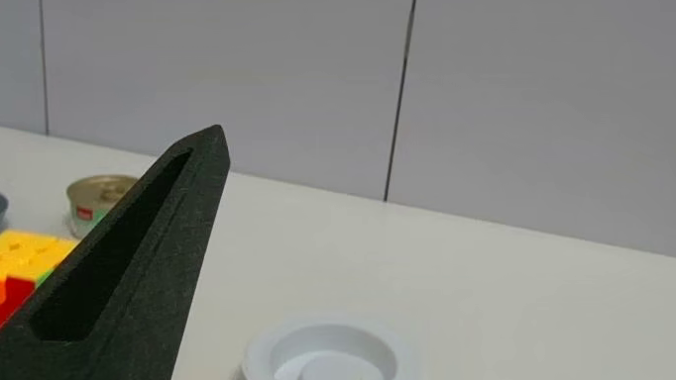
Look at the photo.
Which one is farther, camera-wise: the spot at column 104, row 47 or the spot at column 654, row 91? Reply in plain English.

It would be the spot at column 104, row 47.

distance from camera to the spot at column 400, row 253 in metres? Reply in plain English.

About 0.603 m.

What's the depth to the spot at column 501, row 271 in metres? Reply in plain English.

Looks like 0.588 m.

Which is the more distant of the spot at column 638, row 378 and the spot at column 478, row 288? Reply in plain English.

I'd go with the spot at column 478, row 288.

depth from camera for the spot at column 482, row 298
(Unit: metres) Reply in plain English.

Depth: 0.539 m.

